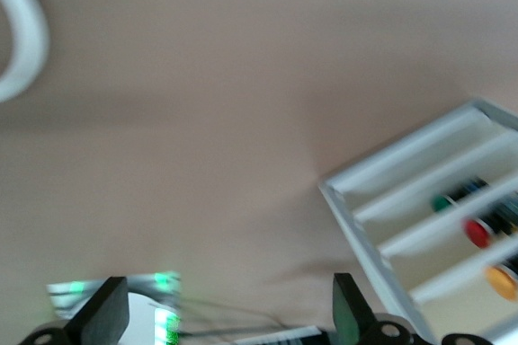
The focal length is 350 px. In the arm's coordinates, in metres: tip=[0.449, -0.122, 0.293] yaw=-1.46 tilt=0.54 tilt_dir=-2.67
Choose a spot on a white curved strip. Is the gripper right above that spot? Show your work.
White curved strip: pixel (31, 39)
Going straight down, the gripper lands at: (190, 66)
Offset right in the image ≈ -0.155 m
Offset up in the image ≈ 0.048 m
Image right, in the arm's axes = (cos(yaw), sin(yaw)) = (cos(-1.46), sin(-1.46)) = (0.111, -0.994)
Image up, in the arm's axes = (-sin(yaw), cos(yaw)) = (0.994, 0.111)
Move = offset right × image right + offset up × image up = -0.155 × (0.111, -0.994) + 0.048 × (0.994, 0.111) = (0.031, 0.159) m
Target = tip + move = (0.449, -0.122) + (0.031, 0.159) = (0.480, 0.037) m
Distance to move = √(0.031² + 0.159²) = 0.162 m
Lined up (within 0.02 m)? 0.162 ≥ 0.02, so no
